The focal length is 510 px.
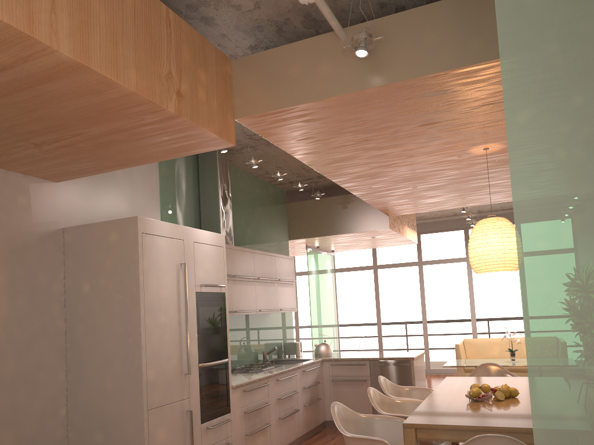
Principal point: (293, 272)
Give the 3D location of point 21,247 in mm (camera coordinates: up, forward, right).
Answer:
(172, 3591, -1908)

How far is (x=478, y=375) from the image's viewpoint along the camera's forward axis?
5.54 metres

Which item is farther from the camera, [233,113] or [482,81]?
[233,113]

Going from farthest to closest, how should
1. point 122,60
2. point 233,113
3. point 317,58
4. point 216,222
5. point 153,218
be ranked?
point 216,222
point 153,218
point 233,113
point 317,58
point 122,60

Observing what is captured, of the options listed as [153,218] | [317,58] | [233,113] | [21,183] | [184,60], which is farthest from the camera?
[153,218]

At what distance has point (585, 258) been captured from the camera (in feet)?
5.07

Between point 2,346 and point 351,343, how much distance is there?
919 centimetres

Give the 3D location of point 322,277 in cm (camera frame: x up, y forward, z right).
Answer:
(-9, 912, 52)

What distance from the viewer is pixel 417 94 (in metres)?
3.06

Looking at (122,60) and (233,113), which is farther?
(233,113)

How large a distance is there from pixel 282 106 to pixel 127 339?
193 cm

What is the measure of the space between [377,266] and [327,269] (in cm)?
266

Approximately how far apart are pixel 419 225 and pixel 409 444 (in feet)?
28.6

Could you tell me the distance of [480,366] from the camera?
559cm

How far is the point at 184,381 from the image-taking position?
4.00 meters

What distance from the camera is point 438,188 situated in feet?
18.4

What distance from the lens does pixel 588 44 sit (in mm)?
1571

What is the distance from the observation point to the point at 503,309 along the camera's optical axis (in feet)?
34.8

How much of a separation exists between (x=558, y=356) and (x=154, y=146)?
2590mm

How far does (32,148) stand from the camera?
10.3 ft

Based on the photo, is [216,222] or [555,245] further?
[216,222]

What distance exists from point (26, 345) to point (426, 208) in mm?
5018

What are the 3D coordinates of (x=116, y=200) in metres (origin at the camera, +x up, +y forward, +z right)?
(0.63, 4.50, -1.55)
